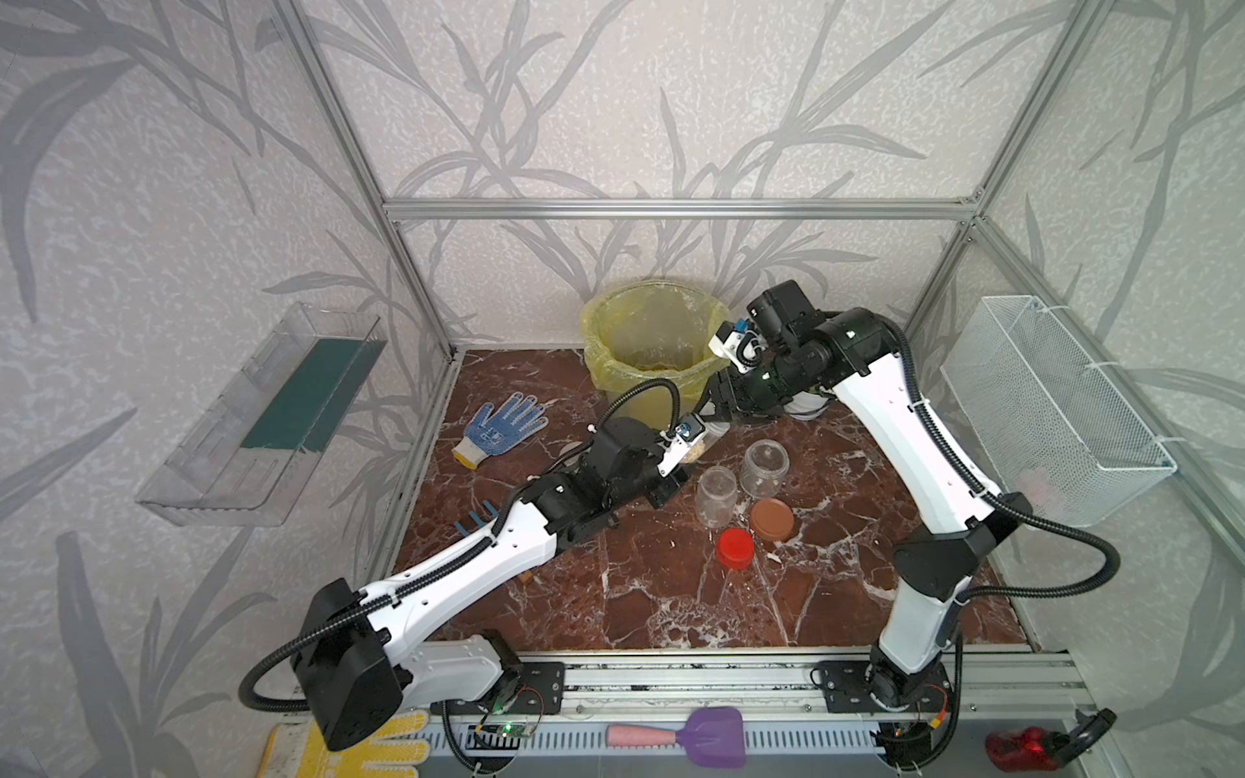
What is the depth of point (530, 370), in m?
1.192
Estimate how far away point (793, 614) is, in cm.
82.4
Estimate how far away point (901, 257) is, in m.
1.079
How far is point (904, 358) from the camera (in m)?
0.487
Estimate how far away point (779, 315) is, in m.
0.567
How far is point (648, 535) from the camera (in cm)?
92.0
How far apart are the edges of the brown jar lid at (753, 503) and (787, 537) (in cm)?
8.7
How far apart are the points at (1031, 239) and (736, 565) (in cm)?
79.7
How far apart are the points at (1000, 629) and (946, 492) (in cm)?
56.4
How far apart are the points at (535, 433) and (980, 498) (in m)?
0.840
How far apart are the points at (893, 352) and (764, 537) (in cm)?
52.1
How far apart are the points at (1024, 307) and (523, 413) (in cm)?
99.8
